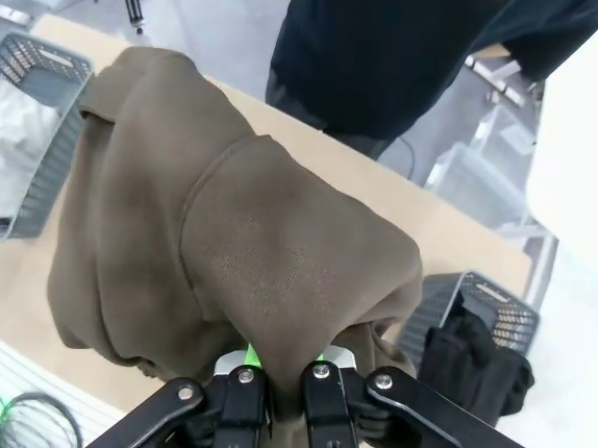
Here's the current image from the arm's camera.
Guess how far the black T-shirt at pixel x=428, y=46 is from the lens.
47.1 centimeters

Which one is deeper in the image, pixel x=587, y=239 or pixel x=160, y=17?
pixel x=160, y=17

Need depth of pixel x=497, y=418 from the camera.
50.3 centimeters

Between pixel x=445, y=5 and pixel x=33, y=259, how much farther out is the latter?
15.6 centimeters

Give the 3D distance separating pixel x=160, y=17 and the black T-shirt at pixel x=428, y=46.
148.7 centimeters

